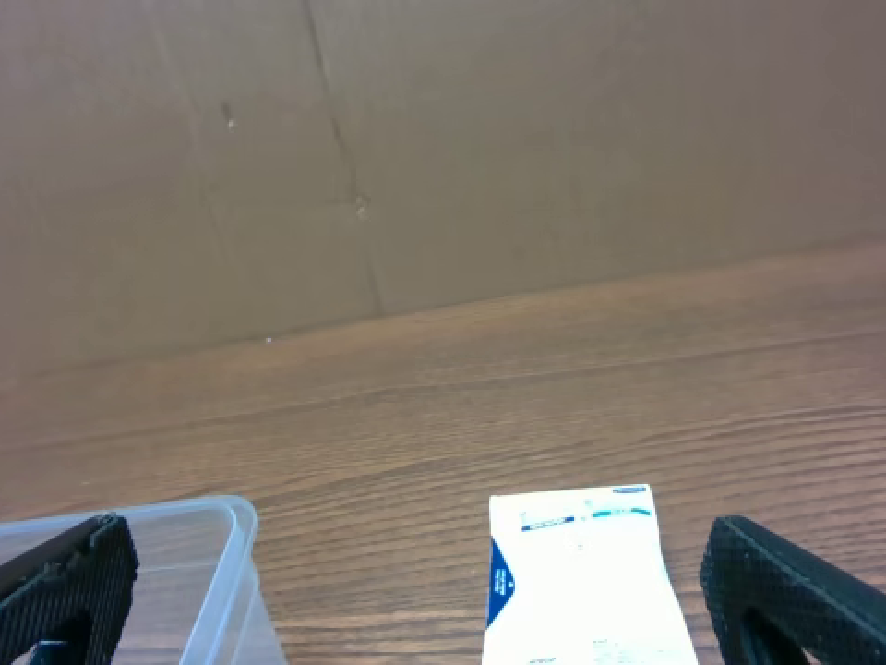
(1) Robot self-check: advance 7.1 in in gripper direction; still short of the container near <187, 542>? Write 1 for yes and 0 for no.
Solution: 0
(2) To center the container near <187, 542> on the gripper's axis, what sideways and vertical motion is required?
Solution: 99 mm left; 123 mm down
